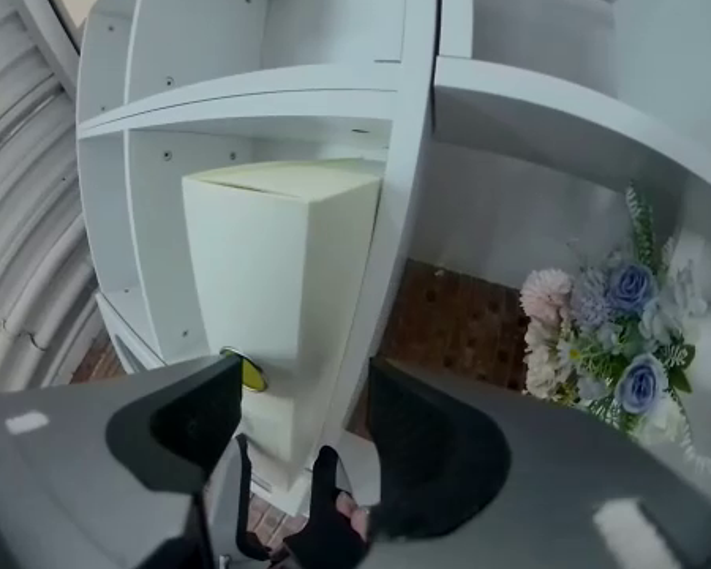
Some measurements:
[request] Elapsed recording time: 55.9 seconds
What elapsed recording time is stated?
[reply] The stated elapsed recording time is 55.9 seconds.
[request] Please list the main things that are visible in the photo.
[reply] Shelving, pale storage box, flowers, gripper jaws, brick-patterned floor
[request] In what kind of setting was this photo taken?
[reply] The photo shows an indoor space with white shelving units and a reddish-brown, brick-patterned surface.
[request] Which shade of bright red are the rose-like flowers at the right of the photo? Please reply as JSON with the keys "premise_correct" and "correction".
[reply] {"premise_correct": false, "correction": "The rose-like flowers are bluish-purple, not bright red."}
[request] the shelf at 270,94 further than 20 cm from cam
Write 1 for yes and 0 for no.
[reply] 0
